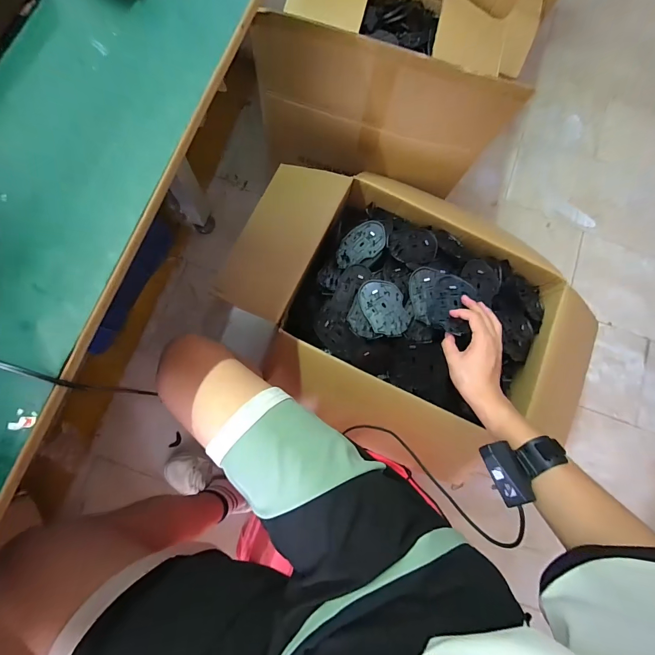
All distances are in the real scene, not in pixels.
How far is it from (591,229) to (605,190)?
6.18 inches

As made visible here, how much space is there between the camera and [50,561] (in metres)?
0.467

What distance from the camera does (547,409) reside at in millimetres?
678

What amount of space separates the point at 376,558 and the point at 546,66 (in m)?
1.719

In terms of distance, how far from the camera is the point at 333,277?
68.4 centimetres

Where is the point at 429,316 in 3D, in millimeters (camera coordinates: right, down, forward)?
(178, -20, 602)

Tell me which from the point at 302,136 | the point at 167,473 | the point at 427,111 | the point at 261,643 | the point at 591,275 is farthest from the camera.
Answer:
the point at 591,275

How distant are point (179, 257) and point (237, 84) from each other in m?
0.554

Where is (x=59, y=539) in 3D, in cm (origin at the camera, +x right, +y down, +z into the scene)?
(-38.4, 30.3, 49.5)

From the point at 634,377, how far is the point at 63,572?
150.9 centimetres

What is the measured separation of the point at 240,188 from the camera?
108.2cm

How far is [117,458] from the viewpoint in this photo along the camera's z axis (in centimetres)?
97.8

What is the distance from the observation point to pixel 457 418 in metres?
0.657

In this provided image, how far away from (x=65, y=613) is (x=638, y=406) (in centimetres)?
151.0

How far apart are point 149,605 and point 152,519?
0.602 feet

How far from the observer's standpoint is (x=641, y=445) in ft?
3.679

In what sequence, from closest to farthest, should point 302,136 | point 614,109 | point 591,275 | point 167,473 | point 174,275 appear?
point 302,136 → point 167,473 → point 174,275 → point 591,275 → point 614,109

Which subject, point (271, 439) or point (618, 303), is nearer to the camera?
point (271, 439)

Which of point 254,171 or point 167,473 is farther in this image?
point 254,171

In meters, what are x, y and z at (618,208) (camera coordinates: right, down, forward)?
(0.990, -0.404, 1.175)

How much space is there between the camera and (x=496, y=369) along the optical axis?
19.21 inches

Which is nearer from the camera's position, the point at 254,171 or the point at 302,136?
the point at 302,136

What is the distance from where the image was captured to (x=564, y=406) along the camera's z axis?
72.1cm
